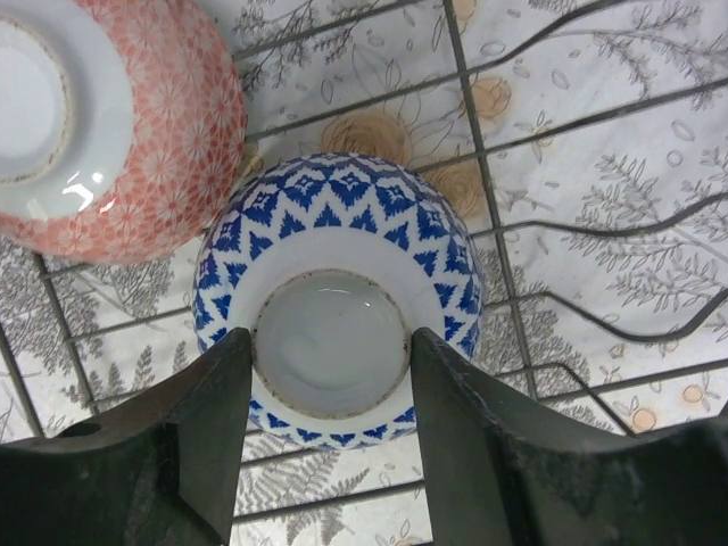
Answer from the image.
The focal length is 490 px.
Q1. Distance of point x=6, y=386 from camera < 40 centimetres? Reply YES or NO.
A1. YES

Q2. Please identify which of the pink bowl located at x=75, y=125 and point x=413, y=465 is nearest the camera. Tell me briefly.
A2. the pink bowl located at x=75, y=125

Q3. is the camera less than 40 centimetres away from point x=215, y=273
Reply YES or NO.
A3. YES

